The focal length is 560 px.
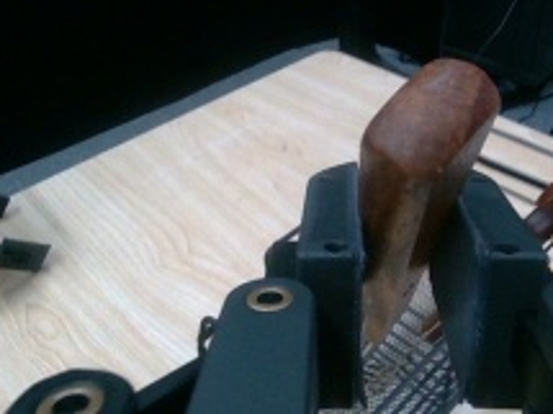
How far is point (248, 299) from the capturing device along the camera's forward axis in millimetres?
72

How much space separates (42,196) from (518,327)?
56.4 centimetres

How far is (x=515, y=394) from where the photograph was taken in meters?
0.079

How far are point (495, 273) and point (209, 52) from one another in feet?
2.959

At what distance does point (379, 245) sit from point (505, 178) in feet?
1.550

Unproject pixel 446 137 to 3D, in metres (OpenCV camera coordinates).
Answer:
(0.022, -0.009, 0.072)

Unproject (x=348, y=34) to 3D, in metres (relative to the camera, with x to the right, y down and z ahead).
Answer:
(0.141, -0.336, 1.069)

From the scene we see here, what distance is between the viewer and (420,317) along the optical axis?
0.401 metres

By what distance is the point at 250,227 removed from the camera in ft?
1.648

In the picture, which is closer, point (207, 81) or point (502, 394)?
point (502, 394)

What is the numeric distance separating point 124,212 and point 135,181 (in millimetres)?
46

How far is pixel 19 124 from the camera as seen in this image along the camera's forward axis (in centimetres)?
77.6

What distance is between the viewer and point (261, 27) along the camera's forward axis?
97.6 centimetres

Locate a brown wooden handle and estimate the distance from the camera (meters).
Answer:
[423, 171], 0.071 meters

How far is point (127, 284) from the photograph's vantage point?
0.468 m

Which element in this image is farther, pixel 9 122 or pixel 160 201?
pixel 9 122

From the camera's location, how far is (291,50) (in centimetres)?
104.9

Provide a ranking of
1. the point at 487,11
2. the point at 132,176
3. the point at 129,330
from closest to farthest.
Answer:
the point at 129,330 < the point at 132,176 < the point at 487,11
